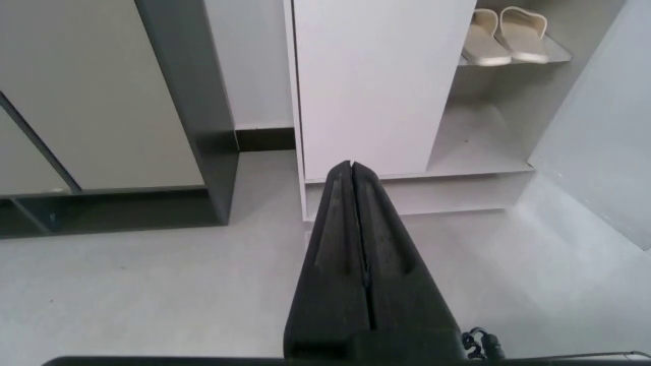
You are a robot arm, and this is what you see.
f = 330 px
From the look of it, the spot at column 286, row 263 is 71.7 centimetres from the camera.
From the look of it, the spot at column 544, row 306 is 65.1 centimetres from the camera.
From the look of it, the spot at column 438, row 263 is 71.7 centimetres from the camera.
From the look of it, the spot at column 229, row 261 is 71.8 centimetres from the camera.
From the look of it, the spot at column 77, row 114 is 51.8 centimetres from the camera.
From the look of it, the spot at column 126, row 259 is 71.9 centimetres from the camera.
